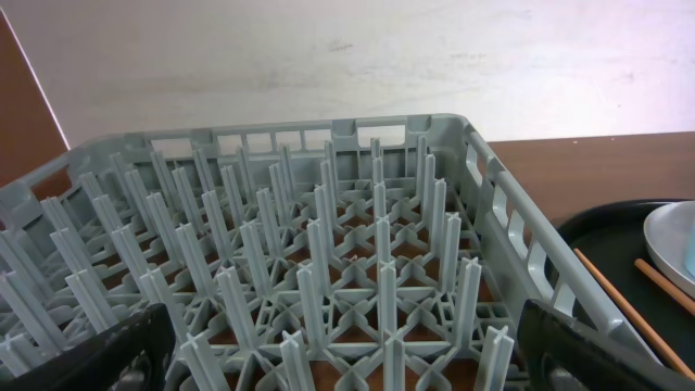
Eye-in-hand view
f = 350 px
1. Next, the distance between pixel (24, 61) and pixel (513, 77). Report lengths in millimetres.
793 mm
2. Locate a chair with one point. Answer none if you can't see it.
none
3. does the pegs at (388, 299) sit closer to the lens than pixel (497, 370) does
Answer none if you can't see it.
nope
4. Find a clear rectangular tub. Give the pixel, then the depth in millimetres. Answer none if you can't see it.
none
